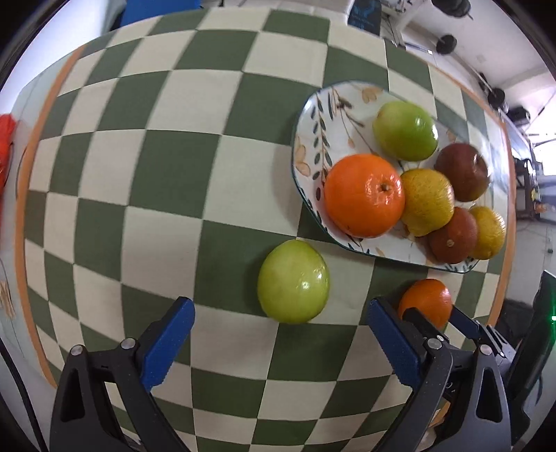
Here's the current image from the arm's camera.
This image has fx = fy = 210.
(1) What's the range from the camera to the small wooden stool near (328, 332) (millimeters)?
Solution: I don't see a small wooden stool.
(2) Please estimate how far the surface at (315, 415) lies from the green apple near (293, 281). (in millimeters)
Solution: 209 mm
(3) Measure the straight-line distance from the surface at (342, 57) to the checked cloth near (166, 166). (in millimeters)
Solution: 223 mm
